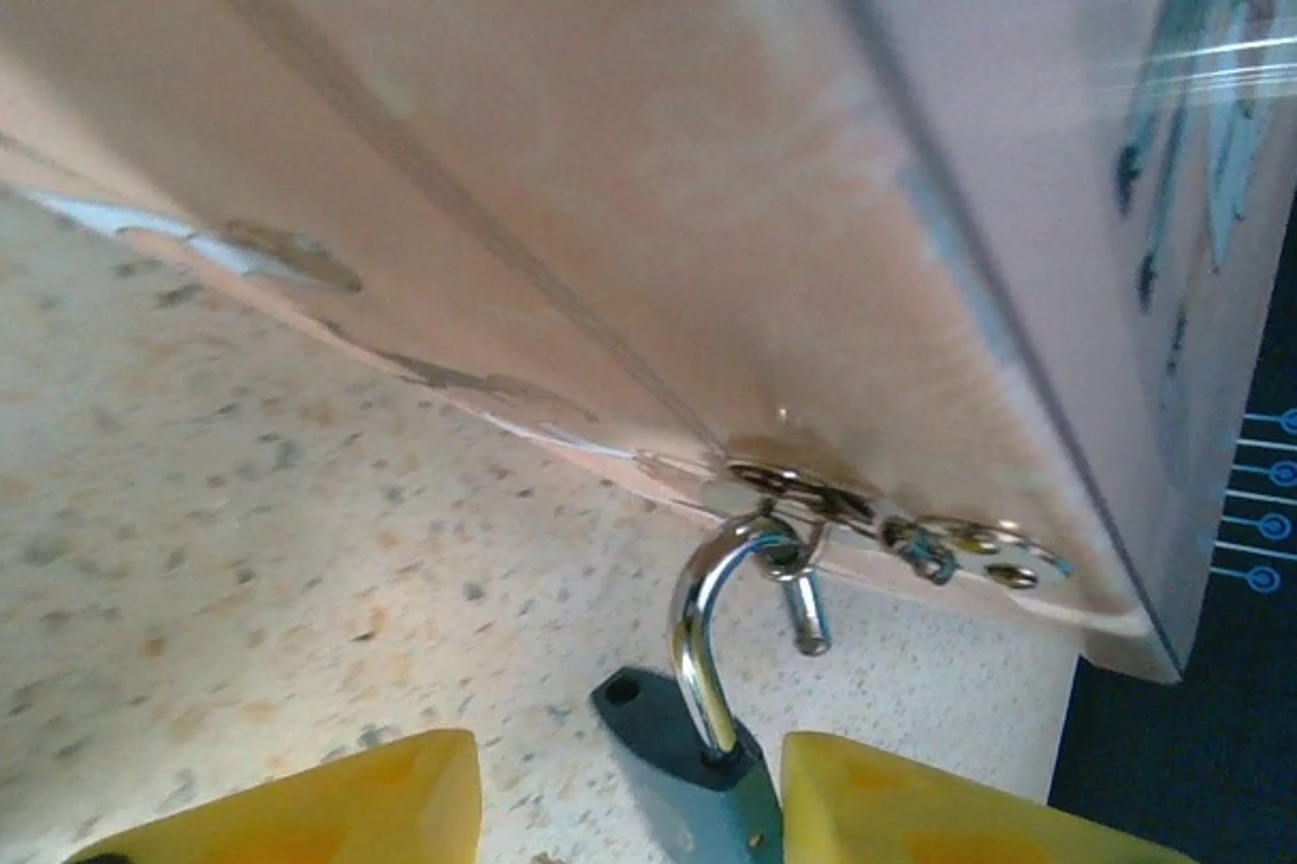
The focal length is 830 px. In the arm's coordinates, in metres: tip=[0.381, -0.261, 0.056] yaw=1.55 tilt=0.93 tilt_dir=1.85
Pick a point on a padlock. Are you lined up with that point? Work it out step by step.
Padlock: pixel (711, 801)
Where the gripper would land if lowered straight down: (625, 773)
Error right in the picture ≈ 0.004 m
Error up in the picture ≈ -0.002 m
Picture right, in the arm's axes = (cos(yaw), sin(yaw)) = (cos(1.55), sin(1.55)) = (0.021, 1.000)
Picture up, in the arm's axes = (-sin(yaw), cos(yaw)) = (-1.000, 0.021)
Move = error right × picture right + error up × picture up = 0.004 × (0.021, 1.000) + (-0.002) × (-1.000, 0.021) = (0.002, 0.004) m
New position = tip + move = (0.381, -0.261) + (0.002, 0.004) = (0.383, -0.257) m
Distance to move = √(0.002² + 0.004²) = 0.004 m
Lined up (within 0.02 m)? 0.004 < 0.02, so yes
